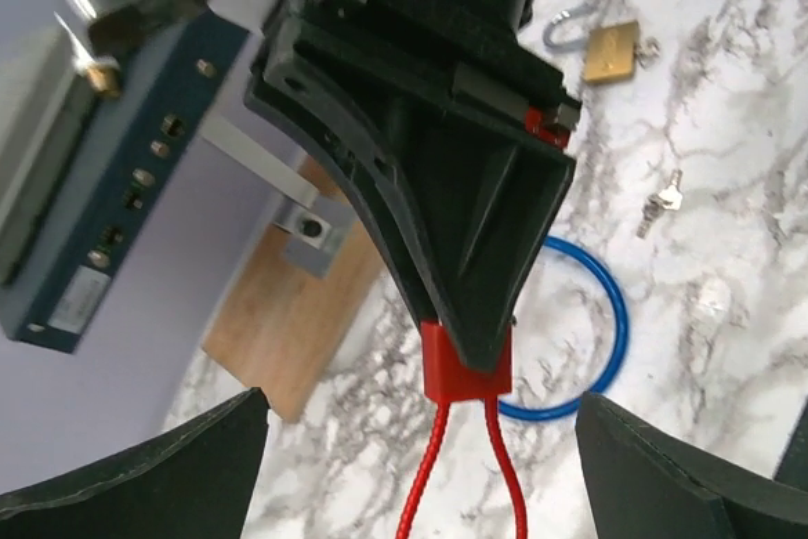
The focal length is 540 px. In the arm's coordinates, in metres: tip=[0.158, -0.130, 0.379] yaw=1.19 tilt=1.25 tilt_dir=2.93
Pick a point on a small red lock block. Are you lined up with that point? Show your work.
Small red lock block: at (450, 383)
Going straight down, the gripper lands at: (640, 487)
Gap right in the image ≈ -0.015 m
Gap up in the image ≈ 0.020 m
Image right, in the arm's axes = (cos(yaw), sin(yaw)) = (cos(1.19), sin(1.19)) = (0.372, 0.928)
Image up, in the arm's axes = (-sin(yaw), cos(yaw)) = (-0.928, 0.372)
Move = gap right × image right + gap up × image up = -0.015 × (0.372, 0.928) + 0.020 × (-0.928, 0.372) = (-0.024, -0.006) m
New position = tip + move = (0.158, -0.130) + (-0.024, -0.006) = (0.134, -0.136) m
Distance to move = √((-0.024)² + (-0.006)²) = 0.025 m
Lined up (within 0.02 m)? 0.025 ≥ 0.02, so no
